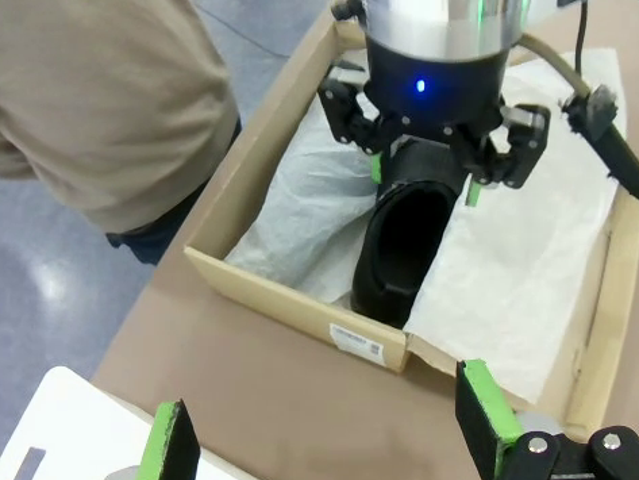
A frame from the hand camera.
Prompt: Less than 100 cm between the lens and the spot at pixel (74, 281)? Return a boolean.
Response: False

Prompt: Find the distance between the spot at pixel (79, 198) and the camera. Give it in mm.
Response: The spot at pixel (79, 198) has a depth from the camera of 639 mm.

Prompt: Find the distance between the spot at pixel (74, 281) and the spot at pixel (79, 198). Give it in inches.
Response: Going straight from the spot at pixel (74, 281) to the spot at pixel (79, 198) covers 48.0 in.

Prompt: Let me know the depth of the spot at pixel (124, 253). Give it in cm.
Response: From where the picture was taken, the spot at pixel (124, 253) is about 170.8 cm away.

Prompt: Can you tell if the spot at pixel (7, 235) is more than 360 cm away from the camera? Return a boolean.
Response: False

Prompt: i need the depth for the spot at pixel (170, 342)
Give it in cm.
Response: In camera coordinates, the spot at pixel (170, 342) has a depth of 51.8 cm.

